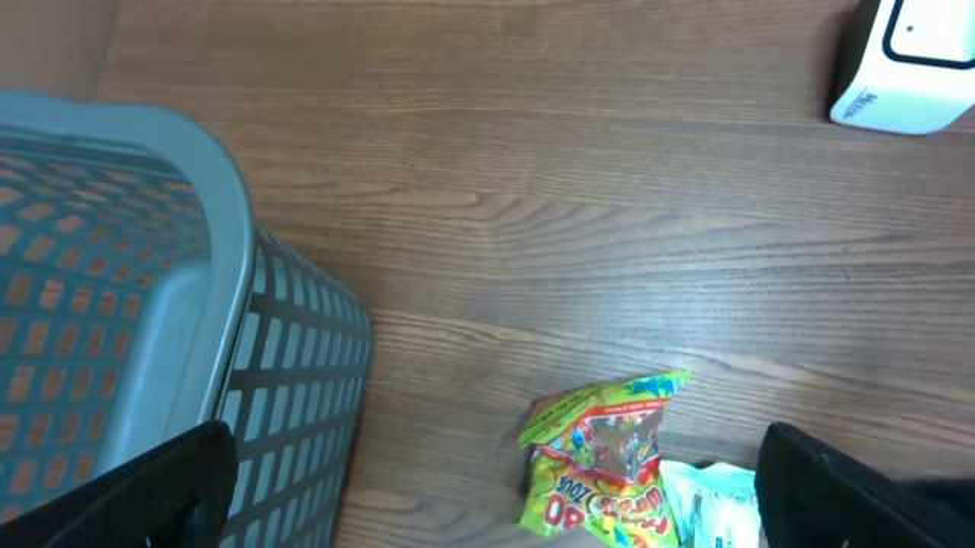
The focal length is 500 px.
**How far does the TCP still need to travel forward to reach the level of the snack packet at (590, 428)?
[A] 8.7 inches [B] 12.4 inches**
[A]

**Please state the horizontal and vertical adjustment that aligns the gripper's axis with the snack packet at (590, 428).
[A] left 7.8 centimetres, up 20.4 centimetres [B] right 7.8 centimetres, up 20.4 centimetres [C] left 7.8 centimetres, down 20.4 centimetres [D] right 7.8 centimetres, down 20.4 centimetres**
[D]

